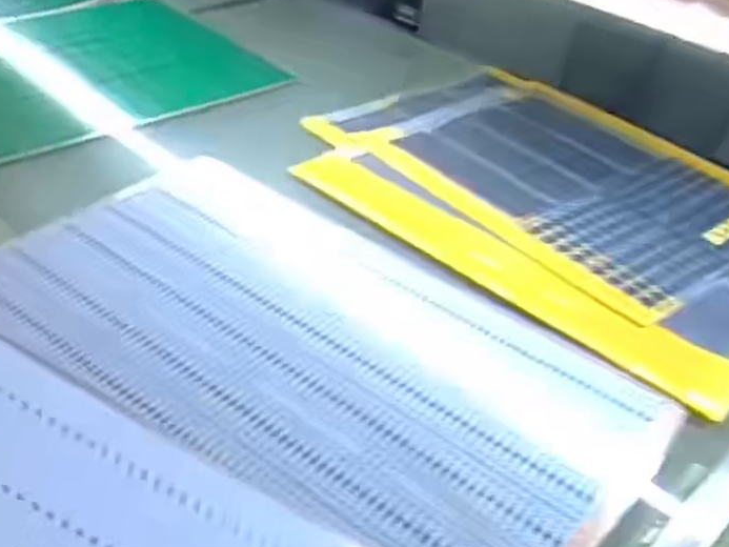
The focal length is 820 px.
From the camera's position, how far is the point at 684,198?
91.8 cm

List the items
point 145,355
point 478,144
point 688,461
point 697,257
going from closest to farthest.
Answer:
point 688,461
point 145,355
point 697,257
point 478,144

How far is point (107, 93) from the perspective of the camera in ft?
3.95

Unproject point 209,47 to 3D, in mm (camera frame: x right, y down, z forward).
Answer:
(-212, -309, 1136)

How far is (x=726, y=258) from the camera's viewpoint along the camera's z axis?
0.85 metres

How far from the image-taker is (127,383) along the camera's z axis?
2.201 ft

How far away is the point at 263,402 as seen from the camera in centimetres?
66.4

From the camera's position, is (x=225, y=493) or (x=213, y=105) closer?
(x=225, y=493)

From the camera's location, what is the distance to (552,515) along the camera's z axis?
23.45 inches

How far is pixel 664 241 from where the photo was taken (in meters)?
0.87

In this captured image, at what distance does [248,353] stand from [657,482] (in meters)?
0.35

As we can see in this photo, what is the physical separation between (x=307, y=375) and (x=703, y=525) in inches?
12.87

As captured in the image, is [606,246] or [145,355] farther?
[606,246]

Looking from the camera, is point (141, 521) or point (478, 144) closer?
point (141, 521)

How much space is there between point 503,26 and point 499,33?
18mm

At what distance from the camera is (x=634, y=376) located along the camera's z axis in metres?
0.72

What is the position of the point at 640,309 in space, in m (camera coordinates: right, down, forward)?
(0.258, 0.034, 0.762)

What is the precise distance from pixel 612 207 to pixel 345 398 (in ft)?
1.34

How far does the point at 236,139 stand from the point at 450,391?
56.7 centimetres

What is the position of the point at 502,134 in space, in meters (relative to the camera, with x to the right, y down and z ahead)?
(0.173, -0.175, 1.029)

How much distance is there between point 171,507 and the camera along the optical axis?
435 mm

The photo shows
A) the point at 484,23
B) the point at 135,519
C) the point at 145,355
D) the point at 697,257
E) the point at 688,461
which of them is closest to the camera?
the point at 135,519

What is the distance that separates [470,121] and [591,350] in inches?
15.72
